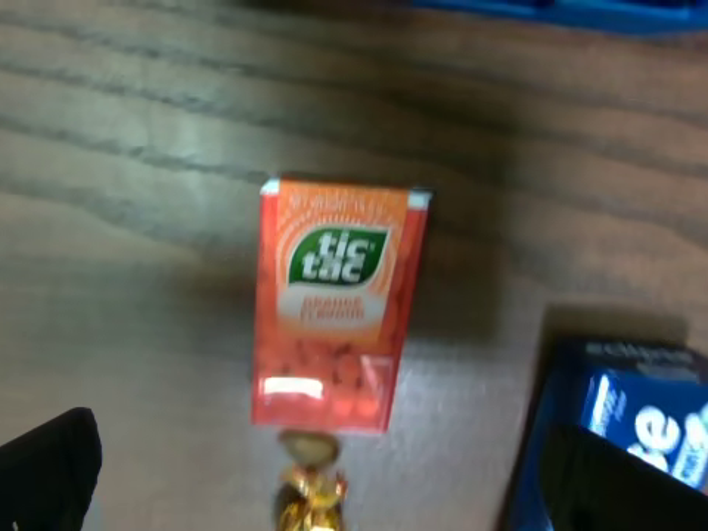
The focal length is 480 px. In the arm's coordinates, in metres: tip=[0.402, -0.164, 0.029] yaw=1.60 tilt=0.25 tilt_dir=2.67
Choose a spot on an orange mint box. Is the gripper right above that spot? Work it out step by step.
Orange mint box: pixel (338, 301)
Spot straight below the gripper: (303, 377)
Offset right in the picture ≈ 0.009 m
Offset up in the picture ≈ 0.021 m
Picture right, in the arm's axes = (cos(yaw), sin(yaw)) = (cos(1.60), sin(1.60)) = (-0.029, 1.000)
Picture up, in the arm's axes = (-sin(yaw), cos(yaw)) = (-1.000, -0.029)
Move = offset right × picture right + offset up × picture up = 0.009 × (-0.029, 1.000) + 0.021 × (-1.000, -0.029) = (-0.021, 0.008) m
Goal = tip + move = (0.402, -0.164) + (-0.021, 0.008) = (0.381, -0.156) m
Length of the move = √((-0.021)² + 0.008²) = 0.022 m
Lined up (within 0.02 m)? 0.022 ≥ 0.02, so no
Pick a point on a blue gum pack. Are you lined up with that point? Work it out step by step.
Blue gum pack: pixel (627, 406)
Spot straight below the gripper: (303, 377)
Offset right in the picture ≈ 0.078 m
Offset up in the picture ≈ -0.003 m
Picture right, in the arm's axes = (cos(yaw), sin(yaw)) = (cos(1.60), sin(1.60)) = (-0.029, 1.000)
Picture up, in the arm's axes = (-sin(yaw), cos(yaw)) = (-1.000, -0.029)
Move = offset right × picture right + offset up × picture up = 0.078 × (-0.029, 1.000) + (-0.003) × (-1.000, -0.029) = (0.001, 0.078) m
Goal = tip + move = (0.402, -0.164) + (0.001, 0.078) = (0.403, -0.086) m
Length of the move = √(0.001² + 0.078²) = 0.078 m
Lined up (within 0.02 m)? 0.078 ≥ 0.02, so no
